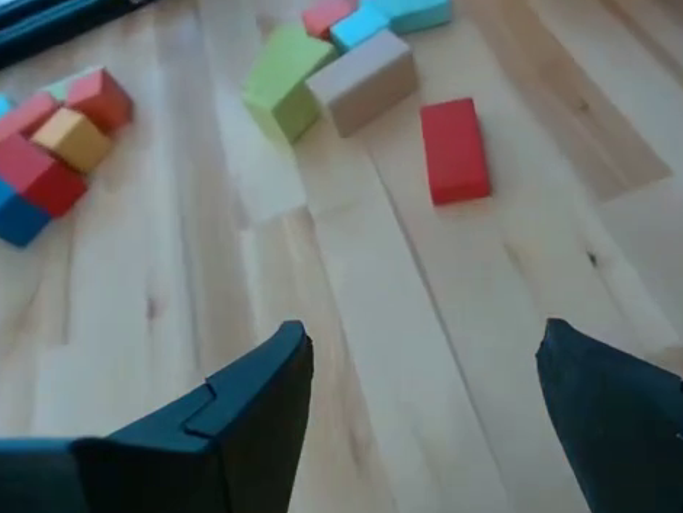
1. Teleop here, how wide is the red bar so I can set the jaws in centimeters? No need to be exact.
3
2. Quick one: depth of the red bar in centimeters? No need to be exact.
25
